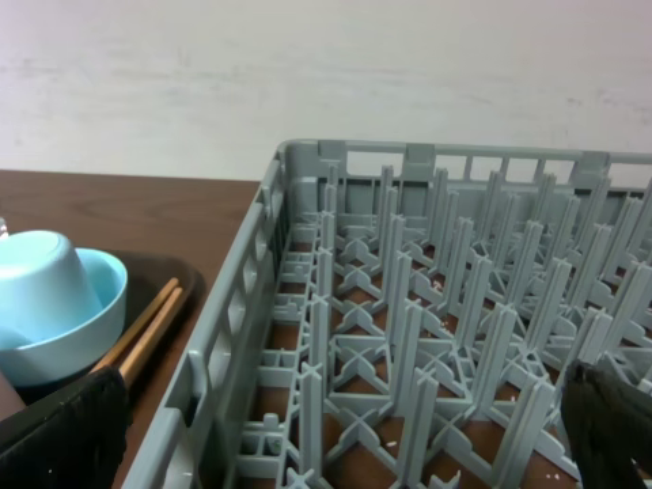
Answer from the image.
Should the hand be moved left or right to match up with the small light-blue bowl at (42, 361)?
left
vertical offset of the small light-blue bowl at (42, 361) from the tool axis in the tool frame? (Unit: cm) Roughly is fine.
down 12
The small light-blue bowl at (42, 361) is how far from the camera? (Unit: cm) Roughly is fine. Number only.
28
